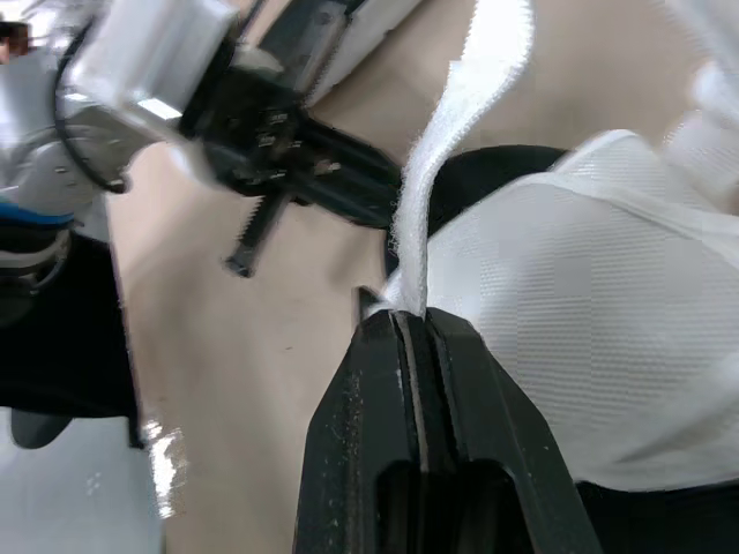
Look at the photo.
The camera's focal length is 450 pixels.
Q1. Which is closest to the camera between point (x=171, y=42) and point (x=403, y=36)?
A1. point (x=171, y=42)

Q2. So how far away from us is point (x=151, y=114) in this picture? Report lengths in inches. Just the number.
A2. 5.6

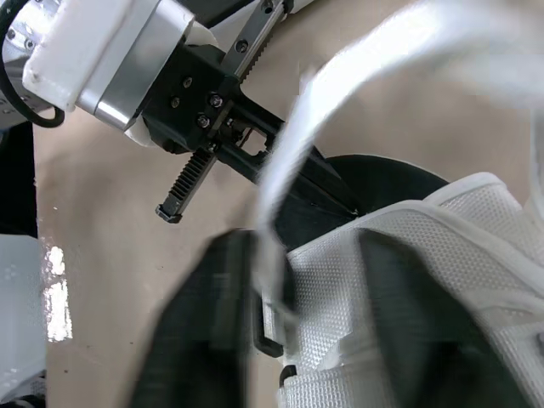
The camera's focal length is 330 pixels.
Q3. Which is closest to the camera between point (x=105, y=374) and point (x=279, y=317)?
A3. point (x=279, y=317)

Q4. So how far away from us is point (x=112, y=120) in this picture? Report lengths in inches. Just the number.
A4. 3.9

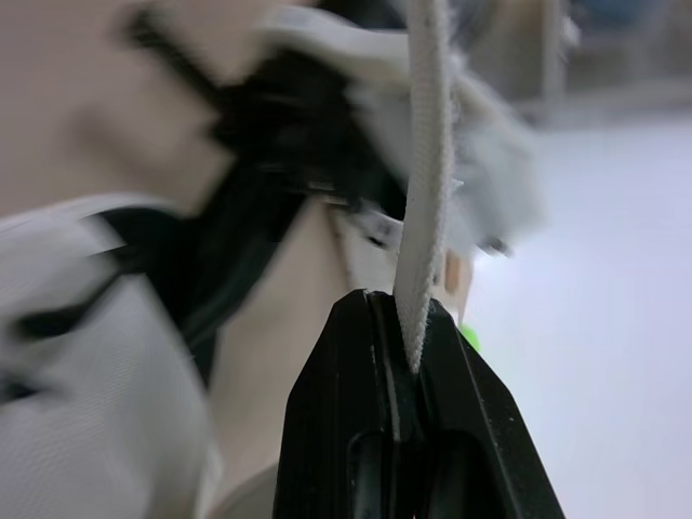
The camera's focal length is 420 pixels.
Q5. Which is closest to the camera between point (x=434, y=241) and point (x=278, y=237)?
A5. point (x=434, y=241)

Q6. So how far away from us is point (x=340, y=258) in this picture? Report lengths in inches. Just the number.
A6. 12.2

